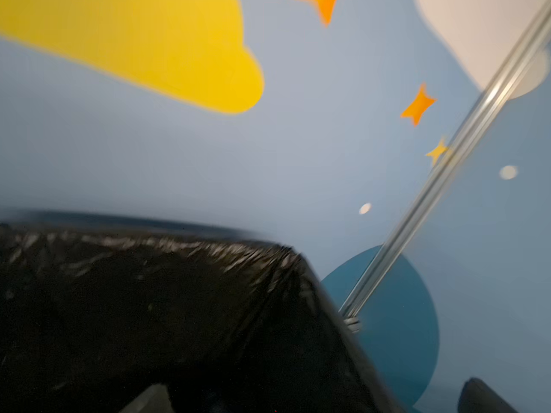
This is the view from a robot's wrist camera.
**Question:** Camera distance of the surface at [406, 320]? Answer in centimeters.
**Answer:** 63.6

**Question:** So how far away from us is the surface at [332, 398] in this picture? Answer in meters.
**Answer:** 0.254

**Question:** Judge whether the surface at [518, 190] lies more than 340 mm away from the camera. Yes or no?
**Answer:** Yes.

